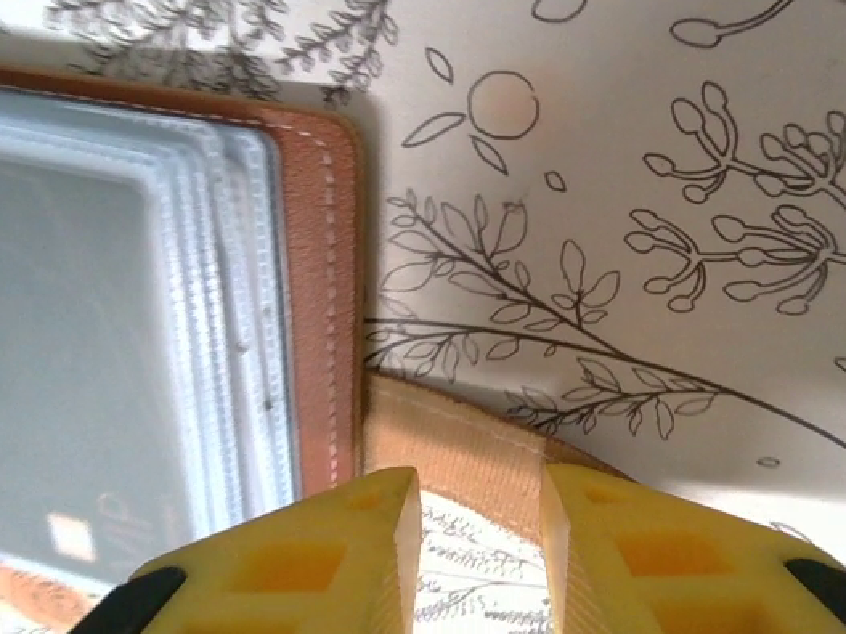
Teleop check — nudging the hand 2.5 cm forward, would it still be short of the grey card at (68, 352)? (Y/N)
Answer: N
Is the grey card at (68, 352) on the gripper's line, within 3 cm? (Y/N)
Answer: N
